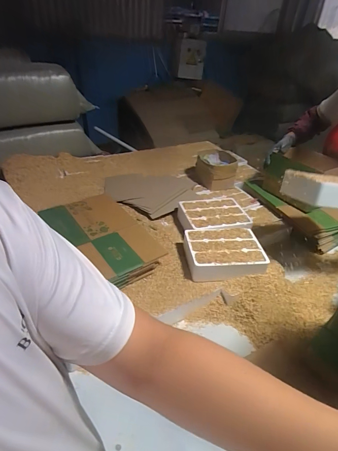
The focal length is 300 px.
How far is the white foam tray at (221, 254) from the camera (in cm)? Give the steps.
Opposite edges: (185, 257), (265, 253)
Actual size ≈ 27.1 cm
Apparent size = sqrt((265 - 185)^2 + (257 - 253)^2) = 80 px
Depth = focal length * actual size / apparent size = 300 * 27.1 / 80 = 101.6 cm
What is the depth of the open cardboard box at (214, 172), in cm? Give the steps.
Opposite edges: (194, 168), (237, 168)
Actual size ≈ 21.6 cm
Apparent size = 237 - 194 = 43 px
Depth = focal length * actual size / apparent size = 300 * 21.6 / 43 = 150.7 cm
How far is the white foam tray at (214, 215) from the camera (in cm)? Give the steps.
Opposite edges: (177, 215), (247, 213)
Actual size ≈ 27.5 cm
Apparent size = sqrt((247 - 177)^2 + (215 - 213)^2) = 70 px
Depth = focal length * actual size / apparent size = 300 * 27.5 / 70 = 117.9 cm
